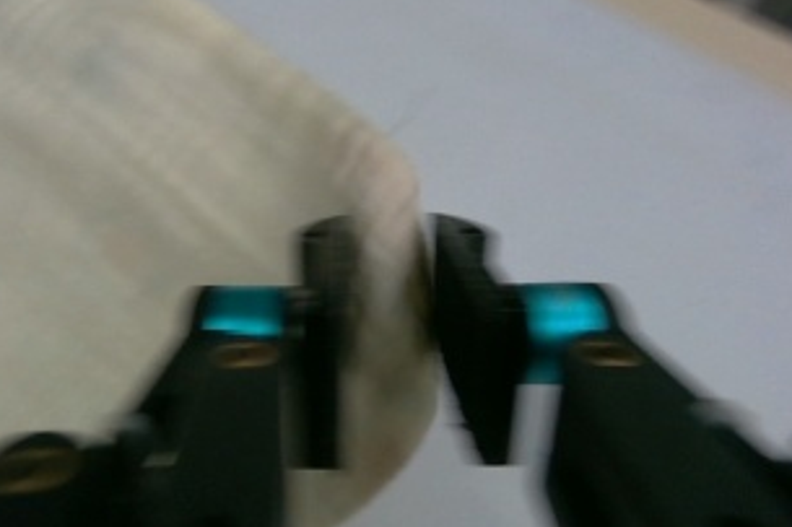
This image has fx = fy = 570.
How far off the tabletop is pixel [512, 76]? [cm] 0.0 centimeters
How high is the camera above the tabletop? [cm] 17.2 centimeters
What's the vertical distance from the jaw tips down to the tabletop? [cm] 7.2 centimeters
